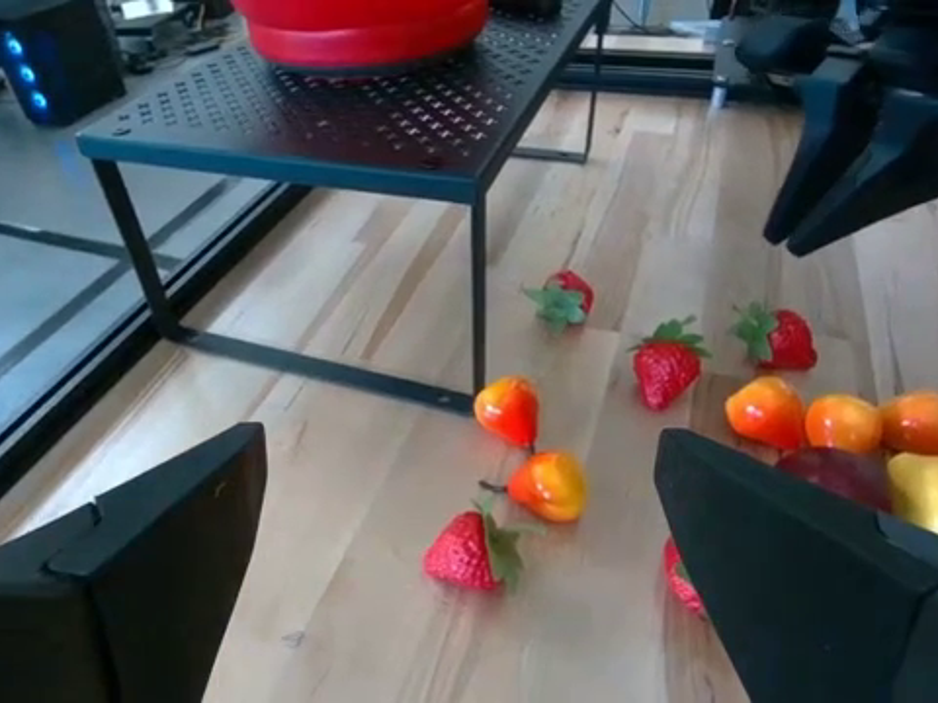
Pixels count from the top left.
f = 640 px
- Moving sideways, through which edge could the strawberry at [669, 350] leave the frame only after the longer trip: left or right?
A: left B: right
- A: left
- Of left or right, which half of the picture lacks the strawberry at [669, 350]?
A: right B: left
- B: left
